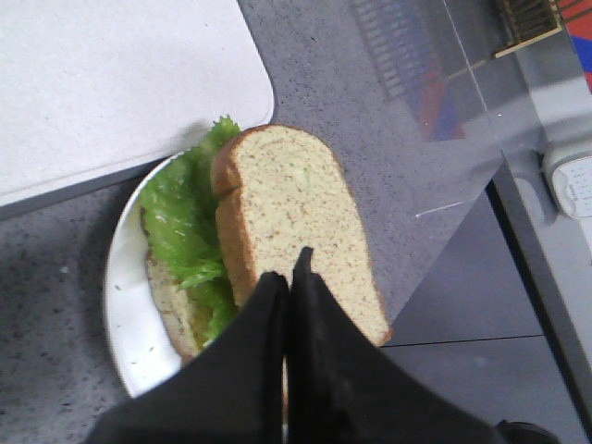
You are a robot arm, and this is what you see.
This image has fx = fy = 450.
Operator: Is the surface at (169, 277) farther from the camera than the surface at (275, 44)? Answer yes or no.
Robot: No.
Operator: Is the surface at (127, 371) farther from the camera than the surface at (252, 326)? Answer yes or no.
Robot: Yes.
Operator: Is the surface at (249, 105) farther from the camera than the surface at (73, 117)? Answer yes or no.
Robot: Yes.
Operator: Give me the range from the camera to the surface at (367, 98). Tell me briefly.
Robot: About 506 millimetres.
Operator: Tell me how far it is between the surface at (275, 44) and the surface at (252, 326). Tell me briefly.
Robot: Close to 340 millimetres.
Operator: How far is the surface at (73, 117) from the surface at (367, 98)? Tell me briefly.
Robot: Somewhere around 347 millimetres.
